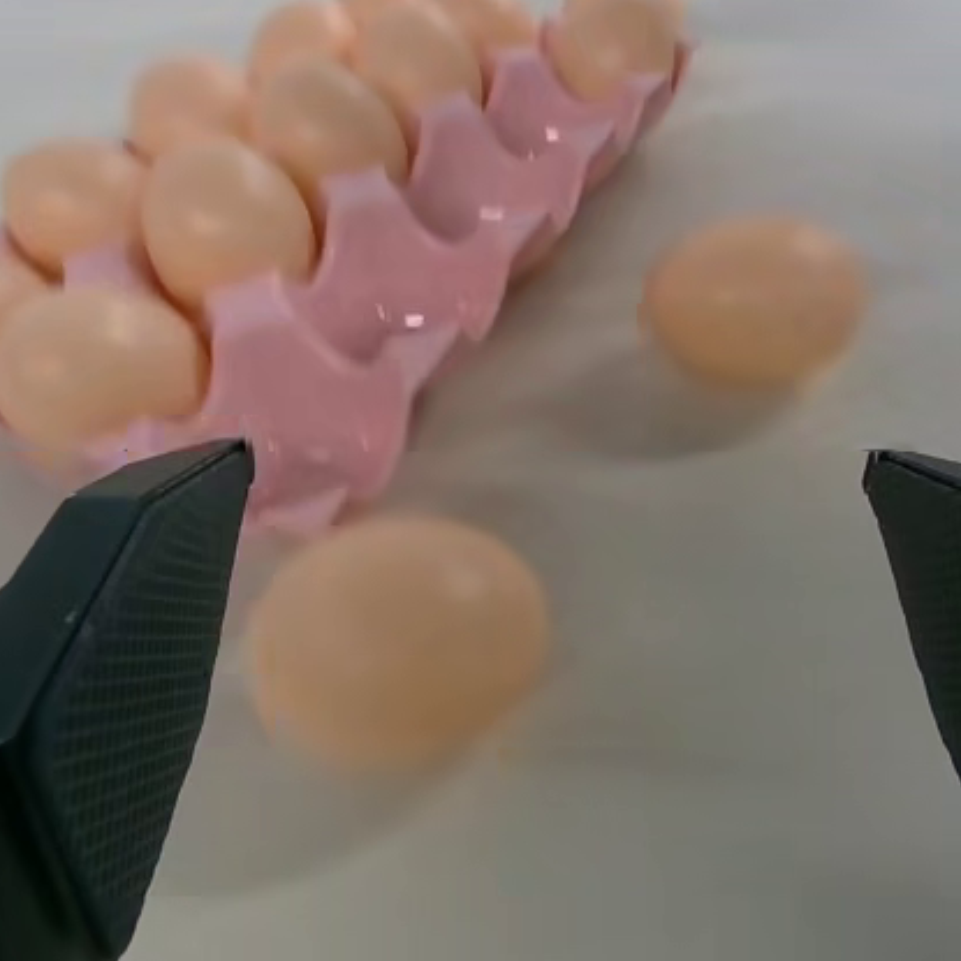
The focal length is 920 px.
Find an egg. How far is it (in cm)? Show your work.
Location: (758, 299)
Edge pixels: (644, 302), (864, 302)
Size in pixels = 864 - 644 = 220 px
True size ~ 4.7 cm
Depth = focal length * true size / size in pixels = 920 * 4.7 / 220 = 19.7 cm
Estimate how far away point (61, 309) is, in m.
0.165
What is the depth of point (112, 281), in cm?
18.5
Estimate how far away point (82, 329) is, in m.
0.164
